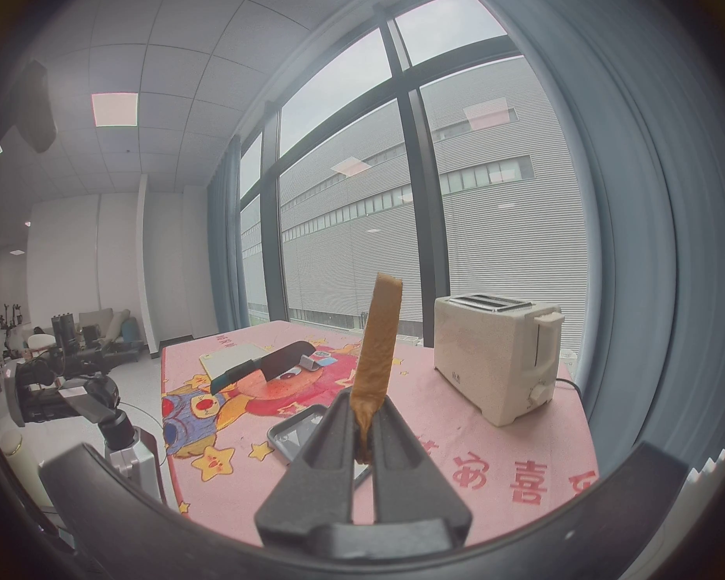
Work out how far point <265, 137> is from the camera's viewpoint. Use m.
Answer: 1.610 m
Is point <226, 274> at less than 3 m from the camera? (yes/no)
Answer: yes
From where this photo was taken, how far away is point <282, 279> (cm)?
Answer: 179.2 cm
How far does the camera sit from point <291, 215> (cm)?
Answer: 162.9 cm
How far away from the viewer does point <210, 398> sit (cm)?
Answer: 33.1 cm
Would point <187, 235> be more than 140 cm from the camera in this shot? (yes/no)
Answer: yes
